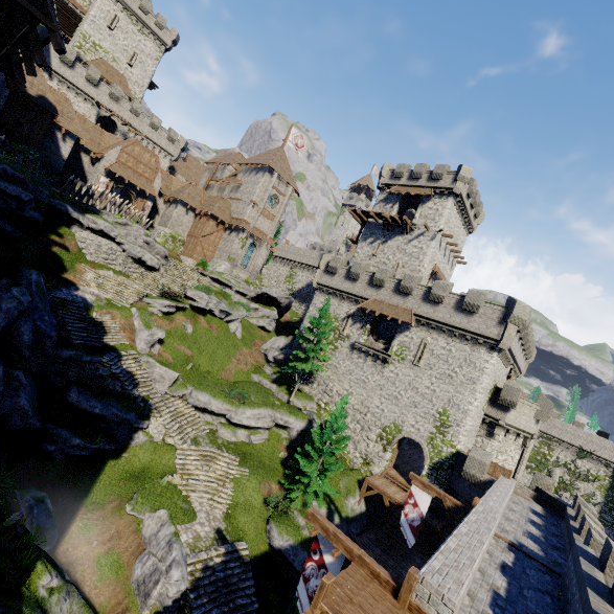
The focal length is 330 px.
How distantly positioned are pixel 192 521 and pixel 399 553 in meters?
13.2

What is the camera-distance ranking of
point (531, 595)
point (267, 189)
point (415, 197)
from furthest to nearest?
point (267, 189) > point (415, 197) > point (531, 595)

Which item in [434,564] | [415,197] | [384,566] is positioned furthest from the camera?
[415,197]

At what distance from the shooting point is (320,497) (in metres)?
22.5

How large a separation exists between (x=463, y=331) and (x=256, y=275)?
29955mm

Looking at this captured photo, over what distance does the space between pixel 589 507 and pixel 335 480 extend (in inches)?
680

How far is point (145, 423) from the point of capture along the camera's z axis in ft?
72.5

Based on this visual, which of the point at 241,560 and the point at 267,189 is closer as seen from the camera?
the point at 241,560

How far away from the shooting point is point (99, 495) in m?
18.9

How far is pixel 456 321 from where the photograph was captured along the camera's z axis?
2853 cm

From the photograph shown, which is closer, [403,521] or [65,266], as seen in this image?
[403,521]

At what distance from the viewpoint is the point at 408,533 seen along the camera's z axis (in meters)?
17.1

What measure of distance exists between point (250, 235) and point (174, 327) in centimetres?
1967

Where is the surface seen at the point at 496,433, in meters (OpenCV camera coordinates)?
(16.40, 10.91, 28.62)

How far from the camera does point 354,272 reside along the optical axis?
3532 cm

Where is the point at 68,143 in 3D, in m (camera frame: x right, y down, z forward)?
(-23.79, -16.35, 33.93)

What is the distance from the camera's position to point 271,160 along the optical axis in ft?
148

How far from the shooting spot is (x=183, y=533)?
18118 millimetres

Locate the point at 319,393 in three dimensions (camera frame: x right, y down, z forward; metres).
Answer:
(1.32, 8.77, 33.96)

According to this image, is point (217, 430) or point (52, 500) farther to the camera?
point (217, 430)

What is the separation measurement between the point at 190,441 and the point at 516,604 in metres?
20.0

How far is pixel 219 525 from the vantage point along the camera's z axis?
65.3 feet

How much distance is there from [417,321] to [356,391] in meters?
8.95
